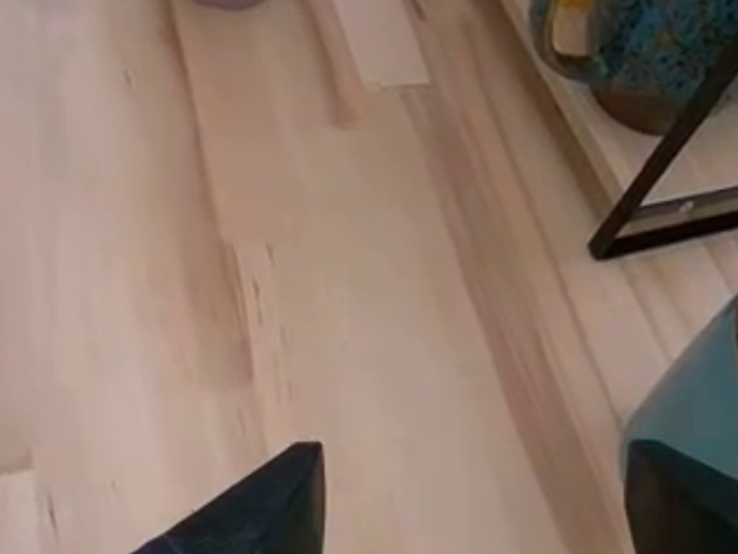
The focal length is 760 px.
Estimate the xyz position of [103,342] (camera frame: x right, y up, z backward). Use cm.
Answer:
(-11.6, -2.9, -33.8)

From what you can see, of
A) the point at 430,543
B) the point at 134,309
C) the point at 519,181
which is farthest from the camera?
the point at 519,181

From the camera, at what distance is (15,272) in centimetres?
35.0

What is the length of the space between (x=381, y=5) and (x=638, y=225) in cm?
21.0

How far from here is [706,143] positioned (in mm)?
388

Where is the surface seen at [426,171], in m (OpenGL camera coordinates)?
(0.032, 0.056, -0.415)

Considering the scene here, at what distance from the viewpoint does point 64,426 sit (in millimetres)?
316

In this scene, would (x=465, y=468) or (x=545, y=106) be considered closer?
(x=465, y=468)

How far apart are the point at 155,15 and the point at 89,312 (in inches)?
7.56

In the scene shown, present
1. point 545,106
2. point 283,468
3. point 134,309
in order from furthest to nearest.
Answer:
point 545,106 → point 134,309 → point 283,468

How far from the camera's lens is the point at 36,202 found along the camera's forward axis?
1.221ft

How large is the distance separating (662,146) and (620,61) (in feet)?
0.17

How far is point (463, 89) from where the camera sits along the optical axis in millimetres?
450

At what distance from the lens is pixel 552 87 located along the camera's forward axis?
0.41m

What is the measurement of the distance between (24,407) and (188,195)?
0.13 m

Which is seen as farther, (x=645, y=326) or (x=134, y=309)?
(x=645, y=326)

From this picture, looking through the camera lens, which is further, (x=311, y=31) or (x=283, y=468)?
(x=311, y=31)

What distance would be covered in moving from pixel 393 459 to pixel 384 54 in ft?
0.81

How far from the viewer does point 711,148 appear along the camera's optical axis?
0.39m

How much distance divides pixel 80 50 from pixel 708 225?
0.36 m

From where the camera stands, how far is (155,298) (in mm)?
353

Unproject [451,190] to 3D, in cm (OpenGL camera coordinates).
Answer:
(4.5, 4.6, -41.0)

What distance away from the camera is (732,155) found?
0.39 metres
